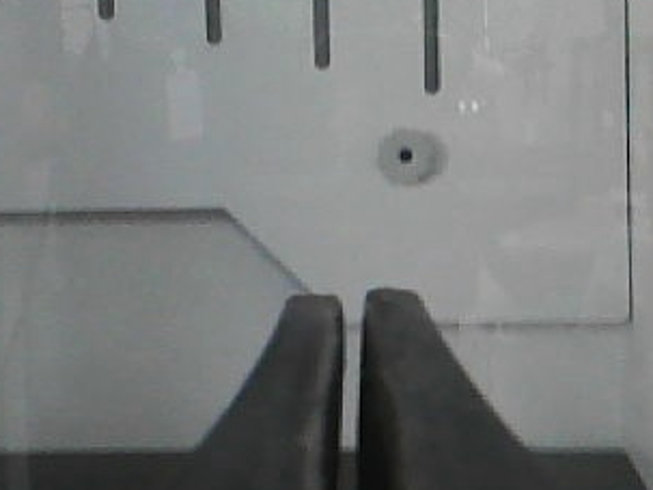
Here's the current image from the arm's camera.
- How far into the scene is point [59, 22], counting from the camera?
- I'd estimate 97.0cm.
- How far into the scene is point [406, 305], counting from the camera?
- I'd estimate 12.0cm.
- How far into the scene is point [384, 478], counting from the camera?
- I'd estimate 9.9cm.
